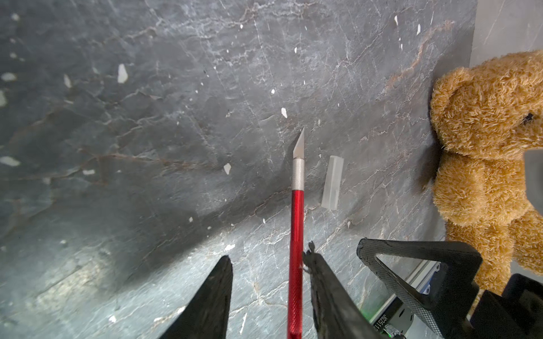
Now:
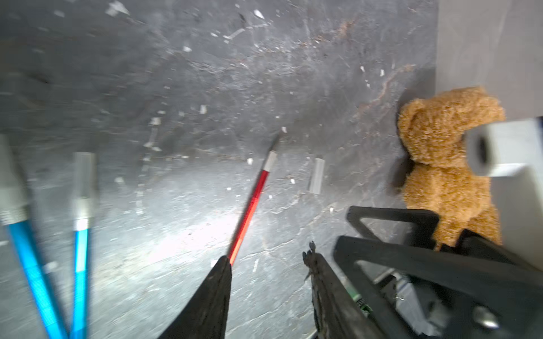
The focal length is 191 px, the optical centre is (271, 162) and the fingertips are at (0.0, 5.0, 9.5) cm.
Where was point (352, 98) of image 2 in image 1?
[381, 65]
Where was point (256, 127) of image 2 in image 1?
[238, 109]
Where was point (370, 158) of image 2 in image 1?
[397, 149]
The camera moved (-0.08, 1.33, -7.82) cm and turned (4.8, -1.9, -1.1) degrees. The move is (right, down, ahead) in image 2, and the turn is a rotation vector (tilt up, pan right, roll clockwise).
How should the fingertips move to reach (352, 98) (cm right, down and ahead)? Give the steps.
Match in image 1: (381, 65)
Lens distortion: small
Without the rotation = (381, 65) rotated by (-4.8, 1.9, 1.1) degrees = (387, 85)
Parallax in x = 387 - 352 = 35 px
Pixels from centre = 387 - 271 = 116 px
Depth = (focal length * move right - pixels from centre * move ahead) / parallax = (191 * (-0.08) - 116 * (-7.82)) / 35 = (-15.28 - (-907.12)) / 35 = 891.84 / 35 = 25.5 cm
Right of the camera ≈ 10.9 cm
Down from the camera ≈ -8.0 cm
From the fingertips = (right, down, depth) - fingertips = (10.9, -8.0, 25.5) - (0.0, 5.0, 9.5) = (10.9, -13.0, 16.0) cm
Would the fingertips close on that exact spot? no
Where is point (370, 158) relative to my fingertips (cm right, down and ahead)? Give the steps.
Match in image 1: (397, 149)
Lens distortion: small
Without the rotation = (397, 149) rotated by (-4.8, 1.9, 1.1) degrees = (406, 167)
Parallax in x = 406 - 370 = 36 px
Pixels from centre = 406 - 271 = 135 px
Depth = (focal length * move right - pixels from centre * move ahead) / parallax = (191 * (-0.08) - 135 * (-7.82)) / 36 = (-15.28 - (-1055.7)) / 36 = 1040.42 / 36 = 28.9 cm
Right of the camera = (x - centre x) * depth / focal length = (370 - 271) * 28.9 / 191 = 15.0 cm
Down from the camera = (y - centre y) * depth / focal length = (158 - 162) * 28.9 / 191 = -0.6 cm
From the fingertips = (right, down, depth) - fingertips = (15.0, -0.6, 28.9) - (0.0, 5.0, 9.5) = (15.0, -5.6, 19.4) cm
Would the fingertips close on that exact spot? no
